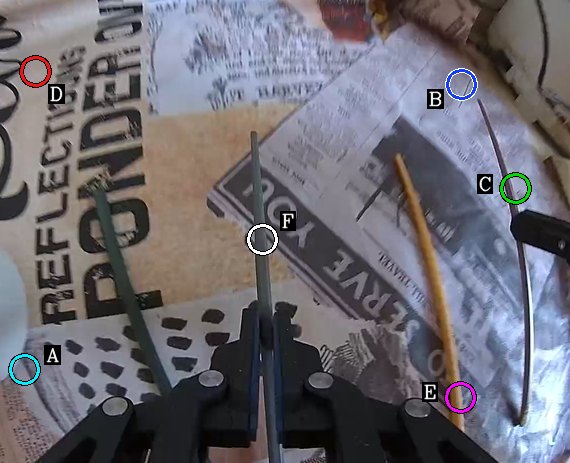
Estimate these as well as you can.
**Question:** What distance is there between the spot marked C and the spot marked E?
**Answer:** About 0.180 m.

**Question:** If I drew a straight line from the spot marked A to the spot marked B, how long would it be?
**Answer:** ~0.403 m

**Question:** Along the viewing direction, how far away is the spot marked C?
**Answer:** Depth: 0.215 m.

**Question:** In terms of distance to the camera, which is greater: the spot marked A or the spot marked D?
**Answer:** The spot marked D is further.

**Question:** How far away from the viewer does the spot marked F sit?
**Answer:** 0.138 m from the camera.

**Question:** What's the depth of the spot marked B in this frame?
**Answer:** It's 0.247 m away.

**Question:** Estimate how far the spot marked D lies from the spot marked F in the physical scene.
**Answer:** I get 0.230 m.

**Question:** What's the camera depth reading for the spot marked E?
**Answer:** I'd estimate 0.144 m.

